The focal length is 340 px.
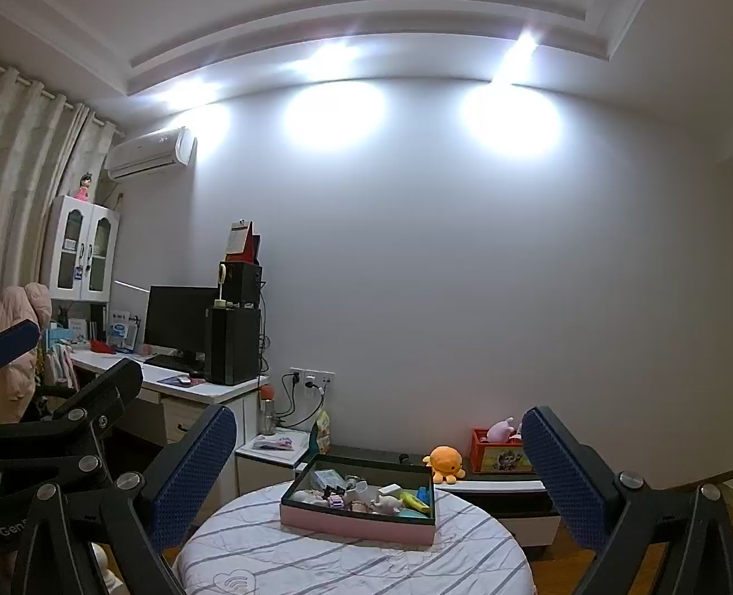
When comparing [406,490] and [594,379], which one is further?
[594,379]

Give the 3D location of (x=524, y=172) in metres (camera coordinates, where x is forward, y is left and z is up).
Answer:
(1.656, -0.862, 0.695)

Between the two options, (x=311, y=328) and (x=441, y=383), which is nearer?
(x=441, y=383)

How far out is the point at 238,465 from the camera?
1386 millimetres

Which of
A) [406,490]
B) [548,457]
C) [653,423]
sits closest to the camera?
[548,457]

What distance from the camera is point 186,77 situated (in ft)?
5.643

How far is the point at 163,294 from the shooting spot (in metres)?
1.786

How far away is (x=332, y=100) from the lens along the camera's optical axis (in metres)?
1.881

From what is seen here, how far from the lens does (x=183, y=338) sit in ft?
5.643

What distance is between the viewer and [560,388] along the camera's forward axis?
5.081ft

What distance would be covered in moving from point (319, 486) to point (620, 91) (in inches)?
99.85

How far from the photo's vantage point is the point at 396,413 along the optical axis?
1.677 meters

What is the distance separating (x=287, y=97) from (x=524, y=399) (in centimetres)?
229.9

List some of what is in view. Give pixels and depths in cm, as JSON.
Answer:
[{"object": "striped white cover", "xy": [339, 580], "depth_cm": 37.7}, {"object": "orange plush", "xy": [445, 464], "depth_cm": 133.1}, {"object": "low dark bench", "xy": [495, 478], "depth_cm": 131.4}]

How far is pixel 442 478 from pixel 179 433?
118.0 centimetres

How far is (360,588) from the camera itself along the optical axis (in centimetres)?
36.1

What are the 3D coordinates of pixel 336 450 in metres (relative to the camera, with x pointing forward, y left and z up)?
(1.611, 0.155, -0.776)

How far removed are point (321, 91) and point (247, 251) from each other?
116.5 centimetres
